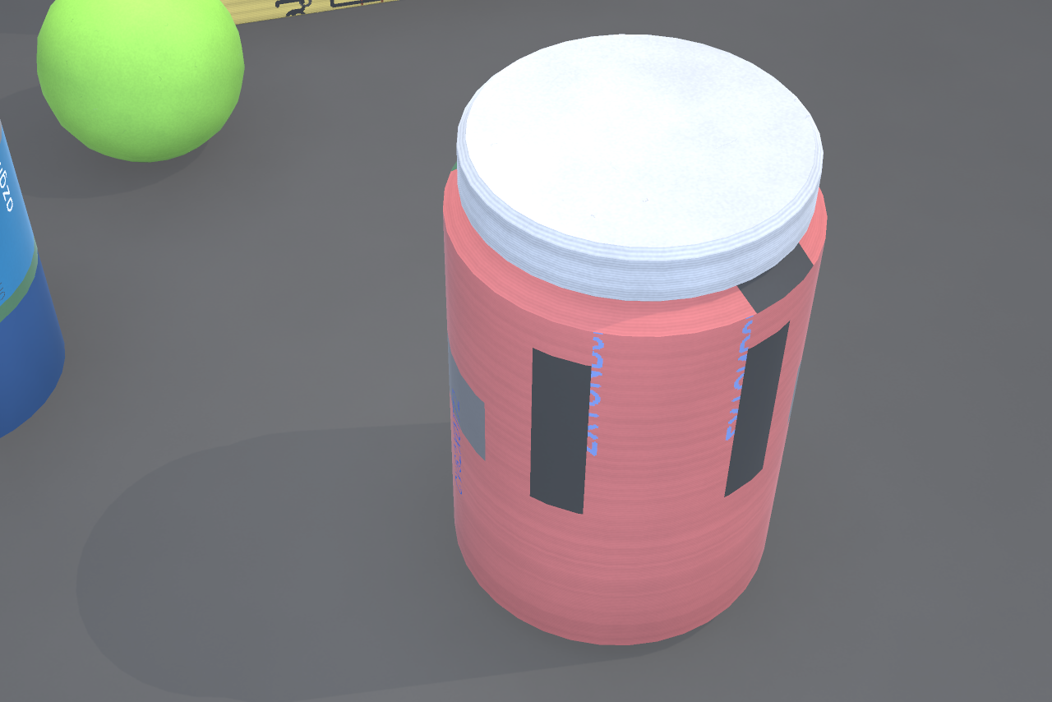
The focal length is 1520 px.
The depth at pixel (x=517, y=593) is 0.397 m.
Seen from the camera, the jar at (x=625, y=329) lies at a depth of 0.319 m.
Pixel (x=972, y=261) has a depth from the camera of 0.516 m.
The z-distance from the camera to pixel (x=528, y=127) is 0.336 m.
For pixel (x=855, y=585) versus pixel (x=36, y=16), the deeper object is pixel (x=36, y=16).
